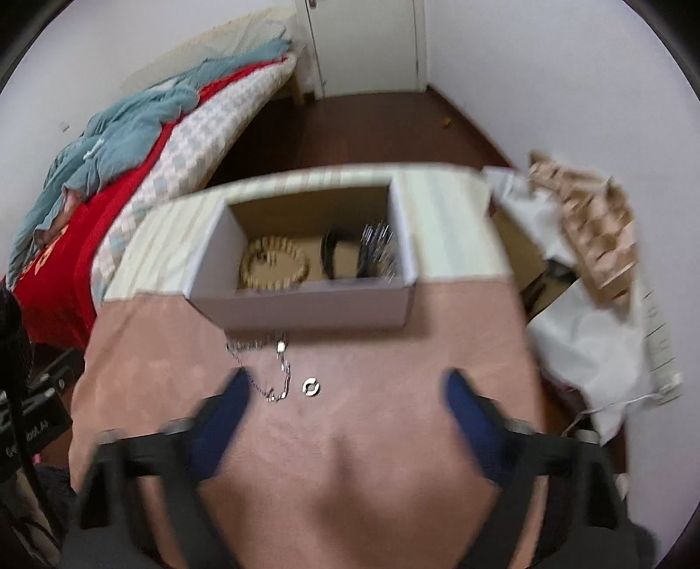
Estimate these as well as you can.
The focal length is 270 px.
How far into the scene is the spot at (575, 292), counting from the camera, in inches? 18.8
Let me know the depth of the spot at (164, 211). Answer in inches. 15.7
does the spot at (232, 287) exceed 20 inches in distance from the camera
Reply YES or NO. NO
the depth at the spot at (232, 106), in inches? 27.6
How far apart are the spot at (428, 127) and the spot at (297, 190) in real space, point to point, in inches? 59.5
